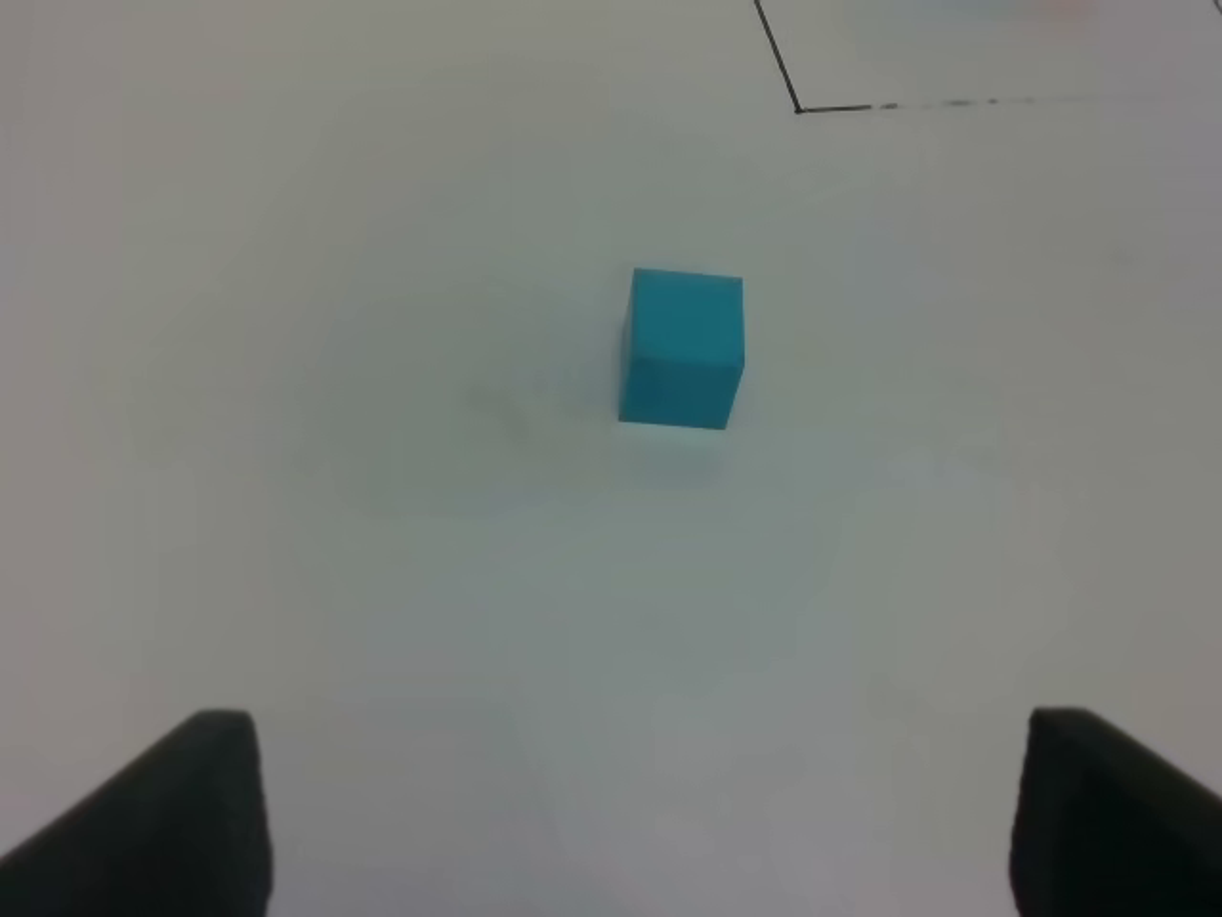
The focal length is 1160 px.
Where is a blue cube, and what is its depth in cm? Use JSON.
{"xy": [684, 346], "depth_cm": 39.5}
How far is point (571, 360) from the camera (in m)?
0.440
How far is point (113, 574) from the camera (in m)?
0.381
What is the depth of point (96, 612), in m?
0.373
